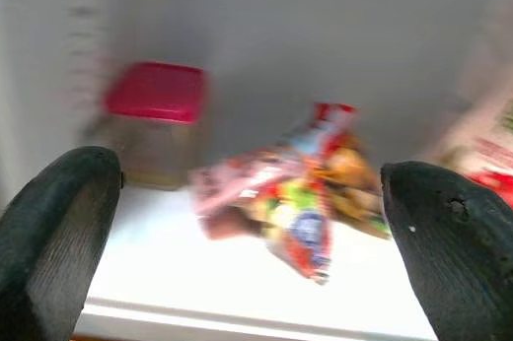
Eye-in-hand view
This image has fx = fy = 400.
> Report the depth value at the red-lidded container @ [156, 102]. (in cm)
27.7 cm.
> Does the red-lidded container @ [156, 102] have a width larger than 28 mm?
Yes.
